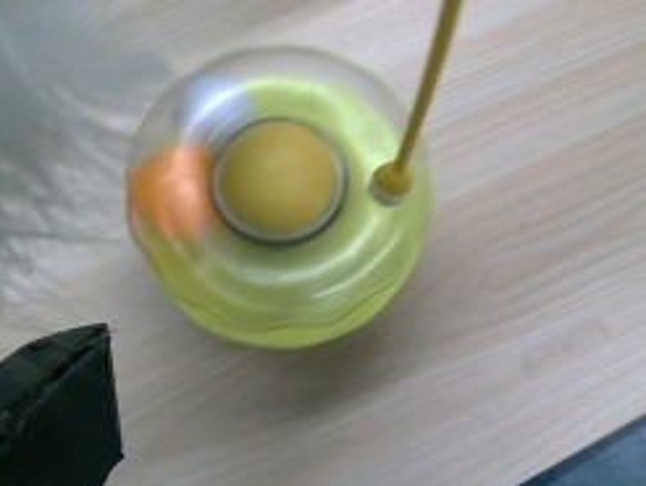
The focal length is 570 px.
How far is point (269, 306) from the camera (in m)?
0.156
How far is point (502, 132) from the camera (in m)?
0.226
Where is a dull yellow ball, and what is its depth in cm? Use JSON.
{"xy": [277, 164], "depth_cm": 15.3}
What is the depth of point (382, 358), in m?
0.210
